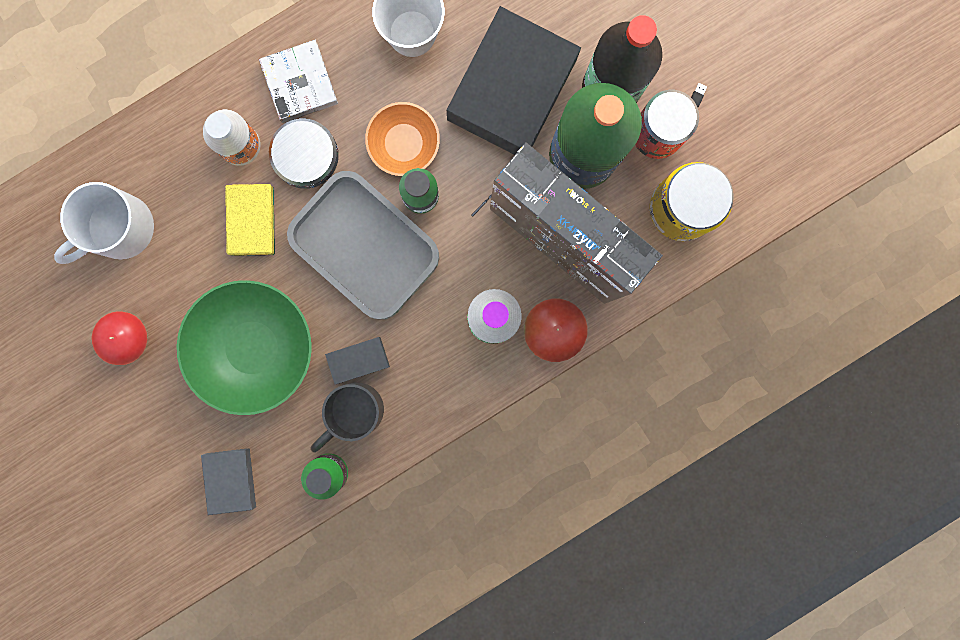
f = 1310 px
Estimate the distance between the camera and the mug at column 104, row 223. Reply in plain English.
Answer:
That's 1.66 m.
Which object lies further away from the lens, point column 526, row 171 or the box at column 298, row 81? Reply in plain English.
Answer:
My answer is the box at column 298, row 81.
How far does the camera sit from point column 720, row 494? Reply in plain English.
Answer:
Roughly 2.01 m.
